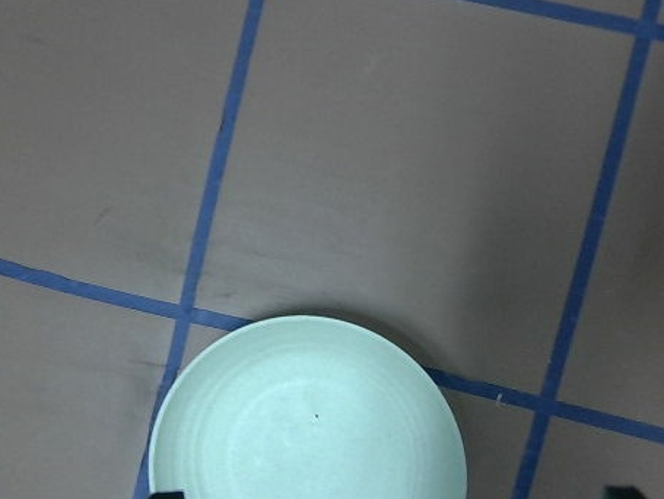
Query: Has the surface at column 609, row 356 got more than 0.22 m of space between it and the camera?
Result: yes
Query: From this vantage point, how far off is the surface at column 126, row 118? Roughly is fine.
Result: 46 cm
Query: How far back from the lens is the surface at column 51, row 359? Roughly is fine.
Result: 46 cm
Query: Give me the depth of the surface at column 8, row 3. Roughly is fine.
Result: 46 cm
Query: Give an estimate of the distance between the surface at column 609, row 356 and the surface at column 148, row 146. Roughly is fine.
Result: 33 cm
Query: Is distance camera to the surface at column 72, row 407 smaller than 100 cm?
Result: yes
